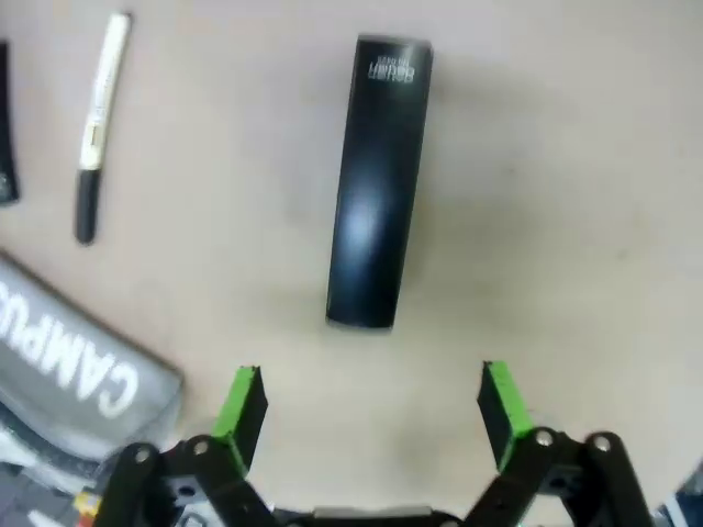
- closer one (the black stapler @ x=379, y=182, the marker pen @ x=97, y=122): The black stapler.
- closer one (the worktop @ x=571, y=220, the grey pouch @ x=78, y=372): The worktop.
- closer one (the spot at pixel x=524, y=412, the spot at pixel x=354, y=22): The spot at pixel x=524, y=412.
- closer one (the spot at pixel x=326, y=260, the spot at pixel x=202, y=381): The spot at pixel x=326, y=260.
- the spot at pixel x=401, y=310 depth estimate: 21.0 cm.
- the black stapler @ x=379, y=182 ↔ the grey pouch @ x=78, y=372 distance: 23.3 cm.
